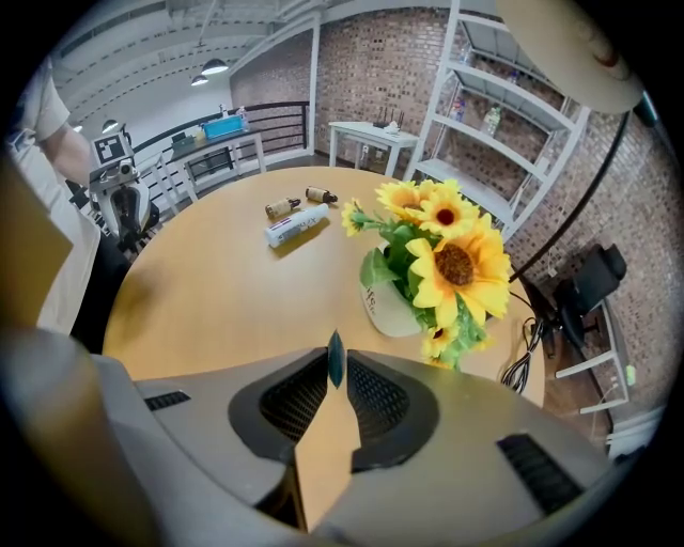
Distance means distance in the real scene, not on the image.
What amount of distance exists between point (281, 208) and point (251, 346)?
0.278 m

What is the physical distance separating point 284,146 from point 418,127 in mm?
2236

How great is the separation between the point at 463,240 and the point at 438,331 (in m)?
0.076

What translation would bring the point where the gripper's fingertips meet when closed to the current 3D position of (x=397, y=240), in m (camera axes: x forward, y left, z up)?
(0.024, -0.057, 0.075)

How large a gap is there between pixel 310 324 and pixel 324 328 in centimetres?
2.0

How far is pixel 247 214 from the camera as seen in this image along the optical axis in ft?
1.142

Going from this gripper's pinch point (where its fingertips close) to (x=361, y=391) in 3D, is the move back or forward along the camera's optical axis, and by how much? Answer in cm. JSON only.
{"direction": "back", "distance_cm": 3.0}

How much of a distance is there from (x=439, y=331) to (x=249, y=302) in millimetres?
244

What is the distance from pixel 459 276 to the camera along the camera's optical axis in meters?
0.104

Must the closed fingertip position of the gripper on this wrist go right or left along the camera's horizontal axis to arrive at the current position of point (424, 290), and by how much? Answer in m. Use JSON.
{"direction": "right", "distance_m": 0.062}

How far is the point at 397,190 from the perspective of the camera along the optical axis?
0.504 ft

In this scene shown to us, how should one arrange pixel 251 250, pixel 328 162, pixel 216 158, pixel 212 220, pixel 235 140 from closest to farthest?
1. pixel 251 250
2. pixel 212 220
3. pixel 235 140
4. pixel 216 158
5. pixel 328 162

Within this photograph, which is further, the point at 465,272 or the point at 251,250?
the point at 251,250

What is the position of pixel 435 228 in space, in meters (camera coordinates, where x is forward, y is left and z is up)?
(0.098, -0.066, 0.026)

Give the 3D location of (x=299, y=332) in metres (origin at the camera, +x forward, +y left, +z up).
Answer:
(0.206, 0.051, -0.090)

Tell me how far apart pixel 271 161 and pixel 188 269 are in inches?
116.55

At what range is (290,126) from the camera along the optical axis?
7.454 ft

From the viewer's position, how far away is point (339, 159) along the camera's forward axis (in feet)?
8.298

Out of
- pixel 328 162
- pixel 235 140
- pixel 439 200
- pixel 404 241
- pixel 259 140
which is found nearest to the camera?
pixel 439 200

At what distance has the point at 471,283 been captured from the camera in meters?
0.099

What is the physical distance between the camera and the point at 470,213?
0.293ft

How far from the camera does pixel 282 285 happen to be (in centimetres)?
24.6

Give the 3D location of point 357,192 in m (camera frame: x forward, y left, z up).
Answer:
(0.435, -0.057, 0.210)

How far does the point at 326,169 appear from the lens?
20.73 inches

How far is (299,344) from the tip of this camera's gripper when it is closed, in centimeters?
11.2

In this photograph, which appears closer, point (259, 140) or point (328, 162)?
point (259, 140)

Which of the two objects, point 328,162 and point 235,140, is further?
point 328,162
